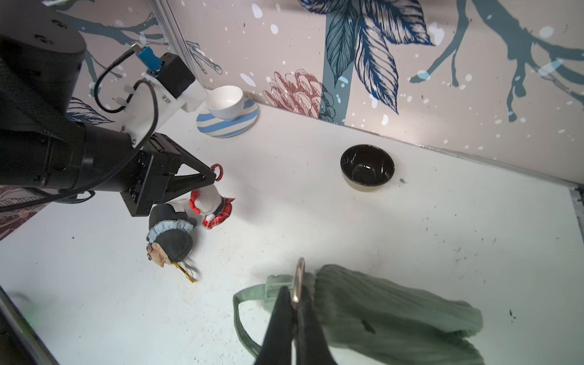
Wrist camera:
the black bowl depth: 0.482 metres
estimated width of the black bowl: 0.114 metres
